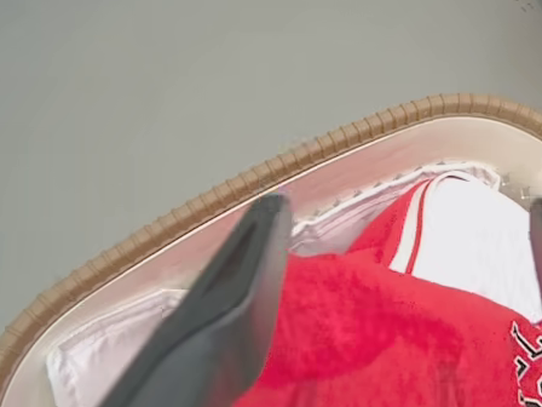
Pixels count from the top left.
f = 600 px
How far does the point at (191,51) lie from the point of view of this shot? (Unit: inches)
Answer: 19.7
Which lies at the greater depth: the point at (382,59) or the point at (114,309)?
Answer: point at (382,59)
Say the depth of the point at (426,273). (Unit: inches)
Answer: 10.0
